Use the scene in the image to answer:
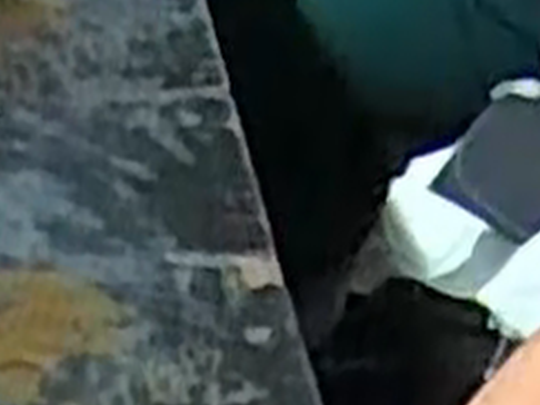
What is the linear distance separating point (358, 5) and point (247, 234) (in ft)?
1.374

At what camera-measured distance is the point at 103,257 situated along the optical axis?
53.0 cm

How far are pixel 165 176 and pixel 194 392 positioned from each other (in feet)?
0.322

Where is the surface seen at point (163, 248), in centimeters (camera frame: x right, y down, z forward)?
(-3.3, 1.4, 53.3)

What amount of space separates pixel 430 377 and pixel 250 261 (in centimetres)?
72.3

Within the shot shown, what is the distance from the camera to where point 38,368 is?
0.489m

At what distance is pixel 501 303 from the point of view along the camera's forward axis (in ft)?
2.369

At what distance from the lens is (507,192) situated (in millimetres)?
770

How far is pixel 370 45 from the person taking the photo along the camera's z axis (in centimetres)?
94.6

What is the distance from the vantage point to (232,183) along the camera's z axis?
566 mm

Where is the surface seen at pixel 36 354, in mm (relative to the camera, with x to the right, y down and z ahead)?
(-67, 44, 493)

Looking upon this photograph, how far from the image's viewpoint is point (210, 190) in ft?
1.842

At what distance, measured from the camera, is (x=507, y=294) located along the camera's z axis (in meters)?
0.722

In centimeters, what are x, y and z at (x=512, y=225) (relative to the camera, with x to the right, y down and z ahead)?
(10.4, 1.0, 76.3)

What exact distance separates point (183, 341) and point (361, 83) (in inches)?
18.43

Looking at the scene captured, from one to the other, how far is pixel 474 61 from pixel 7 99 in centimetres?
41.3

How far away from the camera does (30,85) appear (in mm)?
594

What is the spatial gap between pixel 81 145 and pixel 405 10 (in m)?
0.400
